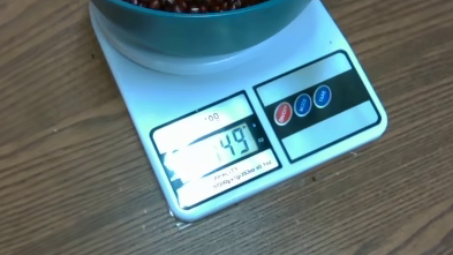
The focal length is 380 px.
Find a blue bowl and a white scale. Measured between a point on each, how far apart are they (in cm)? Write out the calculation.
Blue bowl: pixel (218, 32), depth ≈ 18.0 cm
White scale: pixel (246, 115), depth ≈ 23.9 cm
Offset in the image plane ≈ 3.7 cm
Depth offset = 23.9 - 18.0 = 5.9 cm
Straight-line distance = sqrt(offset in the image plane^2 + depth offset^2) = sqrt(3.7^2 + 5.9^2) = 7.0 cm
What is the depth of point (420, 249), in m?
0.231
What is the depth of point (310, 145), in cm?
23.6
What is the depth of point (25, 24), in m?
0.287
